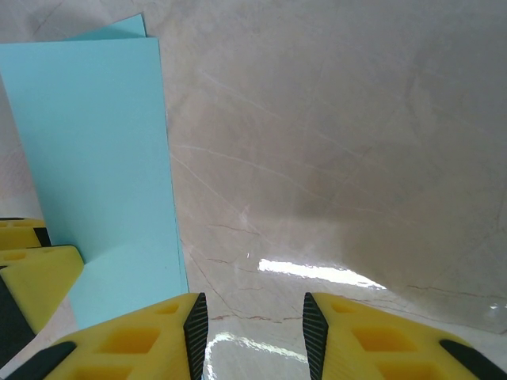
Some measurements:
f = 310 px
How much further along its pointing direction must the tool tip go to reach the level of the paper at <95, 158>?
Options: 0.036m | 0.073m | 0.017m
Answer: 0.073m
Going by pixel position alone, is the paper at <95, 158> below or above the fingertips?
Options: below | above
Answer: above
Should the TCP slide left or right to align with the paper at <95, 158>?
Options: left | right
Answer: left
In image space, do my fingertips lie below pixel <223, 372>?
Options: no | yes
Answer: no
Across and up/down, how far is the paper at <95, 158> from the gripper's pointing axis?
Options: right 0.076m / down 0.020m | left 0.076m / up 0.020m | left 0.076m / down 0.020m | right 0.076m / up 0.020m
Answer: left 0.076m / up 0.020m
